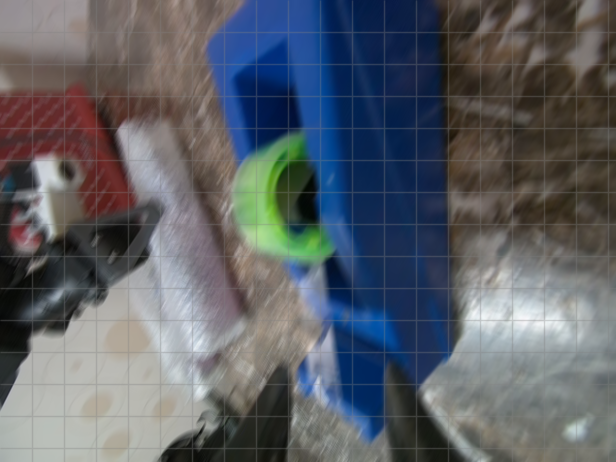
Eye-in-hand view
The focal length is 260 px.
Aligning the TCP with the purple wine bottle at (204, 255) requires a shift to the left.
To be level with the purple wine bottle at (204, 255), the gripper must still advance 193 millimetres.
